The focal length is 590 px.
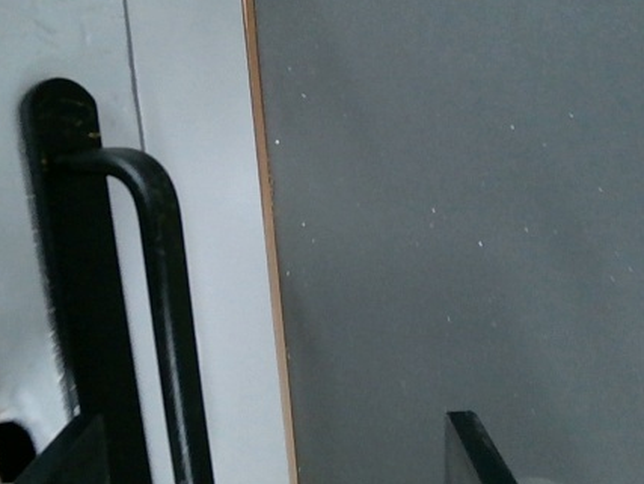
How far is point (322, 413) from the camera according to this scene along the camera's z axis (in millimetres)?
351

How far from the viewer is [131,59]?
8.01 inches

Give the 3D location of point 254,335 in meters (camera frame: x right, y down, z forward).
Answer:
(-0.035, 0.048, 0.304)

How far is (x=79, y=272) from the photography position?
173 millimetres

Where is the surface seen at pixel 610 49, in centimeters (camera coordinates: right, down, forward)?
(13.2, -8.9, 26.7)

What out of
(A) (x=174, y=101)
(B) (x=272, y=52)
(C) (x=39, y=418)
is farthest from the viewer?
(B) (x=272, y=52)

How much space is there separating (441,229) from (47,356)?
203 millimetres

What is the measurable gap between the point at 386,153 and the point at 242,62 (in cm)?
8.8

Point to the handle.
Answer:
(172, 314)

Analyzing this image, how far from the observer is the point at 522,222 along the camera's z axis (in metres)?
0.294

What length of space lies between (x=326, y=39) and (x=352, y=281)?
13.0 centimetres

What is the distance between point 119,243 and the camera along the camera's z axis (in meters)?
0.189

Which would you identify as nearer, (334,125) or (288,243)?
(334,125)

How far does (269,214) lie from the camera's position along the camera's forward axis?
0.327 meters

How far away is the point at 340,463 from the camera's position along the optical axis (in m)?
0.355

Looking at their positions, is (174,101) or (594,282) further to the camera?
(594,282)

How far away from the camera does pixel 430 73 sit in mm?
291

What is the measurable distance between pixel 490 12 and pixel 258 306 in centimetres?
18.7
